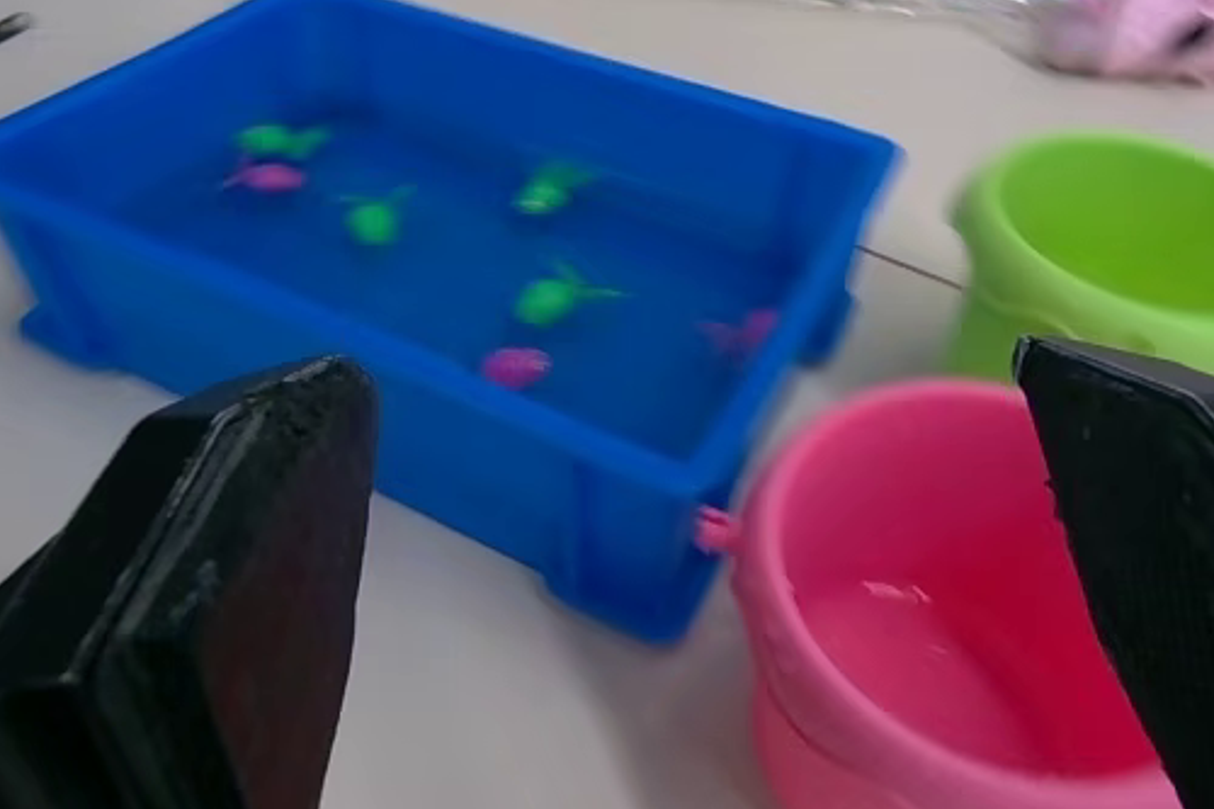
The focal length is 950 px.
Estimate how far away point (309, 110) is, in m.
0.441
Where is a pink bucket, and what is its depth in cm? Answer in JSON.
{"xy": [933, 647], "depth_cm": 25.5}
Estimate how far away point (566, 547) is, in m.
0.253
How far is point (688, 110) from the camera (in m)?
0.365
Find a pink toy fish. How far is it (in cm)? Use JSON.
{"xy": [535, 363], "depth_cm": 32.8}
